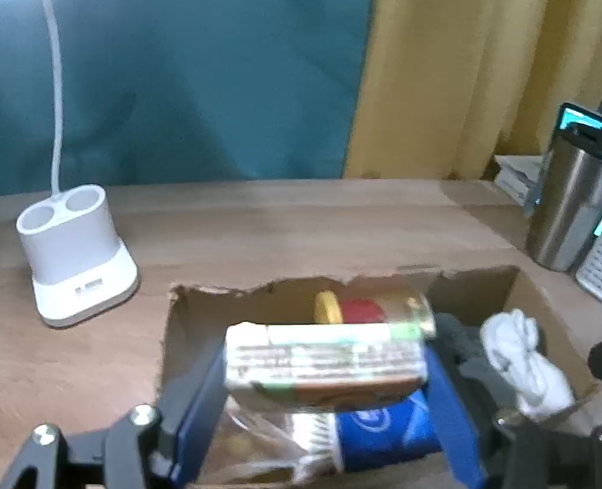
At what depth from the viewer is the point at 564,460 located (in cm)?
5.6

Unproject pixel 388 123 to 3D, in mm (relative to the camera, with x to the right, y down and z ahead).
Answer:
(110, -156, 436)

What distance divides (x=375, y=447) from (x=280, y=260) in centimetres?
21.9

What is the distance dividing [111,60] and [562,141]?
49.8cm

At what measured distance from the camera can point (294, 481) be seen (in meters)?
0.13

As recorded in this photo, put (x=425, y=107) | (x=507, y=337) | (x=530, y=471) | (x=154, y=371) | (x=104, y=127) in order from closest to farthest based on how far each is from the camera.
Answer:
(x=530, y=471)
(x=507, y=337)
(x=154, y=371)
(x=104, y=127)
(x=425, y=107)

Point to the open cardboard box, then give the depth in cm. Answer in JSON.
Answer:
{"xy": [514, 287], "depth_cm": 25.2}

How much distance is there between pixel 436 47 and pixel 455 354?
346 mm

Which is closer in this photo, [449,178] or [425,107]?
[425,107]

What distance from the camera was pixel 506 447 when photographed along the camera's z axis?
0.206ft

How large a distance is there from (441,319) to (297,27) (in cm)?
32.7

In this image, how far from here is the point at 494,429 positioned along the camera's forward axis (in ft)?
0.22

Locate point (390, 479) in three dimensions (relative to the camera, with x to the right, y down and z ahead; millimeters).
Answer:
(46, 126, 158)

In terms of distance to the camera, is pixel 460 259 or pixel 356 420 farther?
pixel 460 259

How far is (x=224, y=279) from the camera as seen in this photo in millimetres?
321

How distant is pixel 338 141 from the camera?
1.495 feet

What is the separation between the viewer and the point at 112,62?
0.33 meters

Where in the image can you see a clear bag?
(256,446)

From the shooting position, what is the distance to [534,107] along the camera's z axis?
0.47 meters
